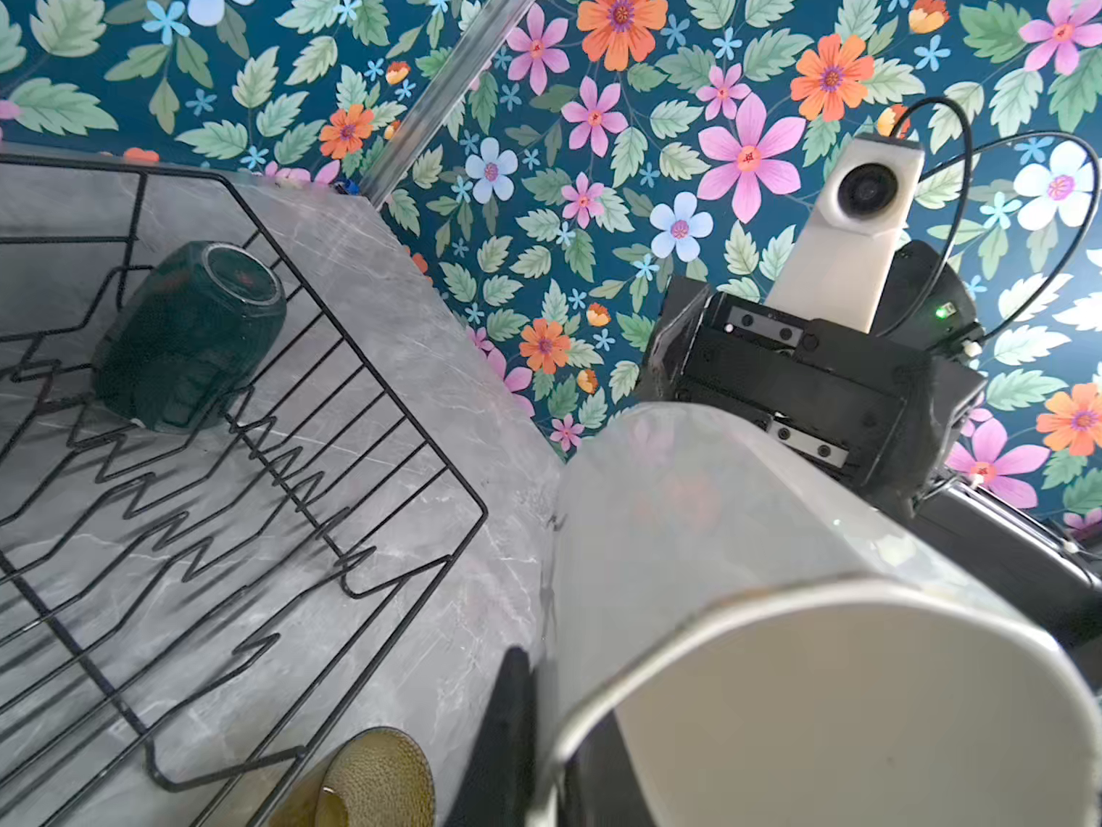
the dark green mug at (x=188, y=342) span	0.13 meters
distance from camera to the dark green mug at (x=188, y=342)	0.30 meters
